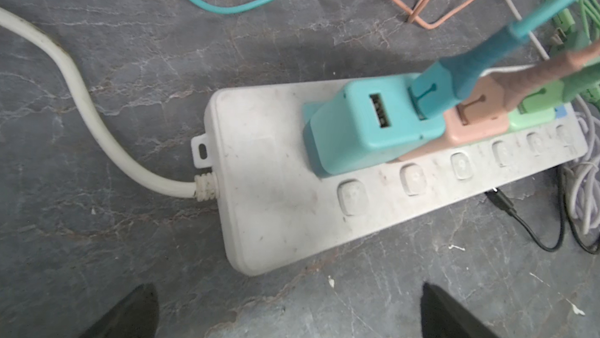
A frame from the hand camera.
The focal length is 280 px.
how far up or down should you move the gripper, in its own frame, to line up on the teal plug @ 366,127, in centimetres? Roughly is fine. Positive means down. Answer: -5
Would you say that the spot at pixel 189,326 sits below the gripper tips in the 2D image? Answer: yes
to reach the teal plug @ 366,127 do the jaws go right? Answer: yes
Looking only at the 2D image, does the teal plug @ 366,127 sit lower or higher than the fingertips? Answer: higher
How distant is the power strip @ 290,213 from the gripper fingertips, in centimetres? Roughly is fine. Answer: 4
